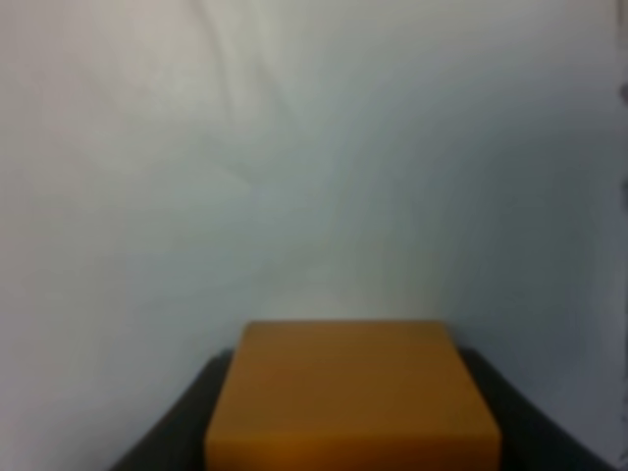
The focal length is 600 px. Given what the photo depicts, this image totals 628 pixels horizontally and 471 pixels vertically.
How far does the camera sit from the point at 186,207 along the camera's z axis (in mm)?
129

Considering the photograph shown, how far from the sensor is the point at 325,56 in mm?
122

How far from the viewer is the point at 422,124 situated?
0.415 ft

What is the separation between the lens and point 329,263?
134 mm

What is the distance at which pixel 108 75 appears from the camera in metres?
0.12

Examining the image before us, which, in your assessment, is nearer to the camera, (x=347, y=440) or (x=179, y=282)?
(x=347, y=440)

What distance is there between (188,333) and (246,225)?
0.095ft

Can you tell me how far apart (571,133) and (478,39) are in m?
0.03

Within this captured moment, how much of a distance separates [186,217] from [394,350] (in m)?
0.05

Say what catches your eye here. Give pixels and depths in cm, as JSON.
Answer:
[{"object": "orange cube", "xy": [353, 392], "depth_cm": 11.2}]

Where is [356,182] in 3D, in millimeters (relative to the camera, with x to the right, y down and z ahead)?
(9, -12, 129)

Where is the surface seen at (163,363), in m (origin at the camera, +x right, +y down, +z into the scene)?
(-0.035, 0.029, 0.138)

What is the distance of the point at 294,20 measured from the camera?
0.396 ft

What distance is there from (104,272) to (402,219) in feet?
0.22

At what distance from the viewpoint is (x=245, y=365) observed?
0.403ft

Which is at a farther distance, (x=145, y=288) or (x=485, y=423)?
(x=145, y=288)

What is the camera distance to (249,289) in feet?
0.44
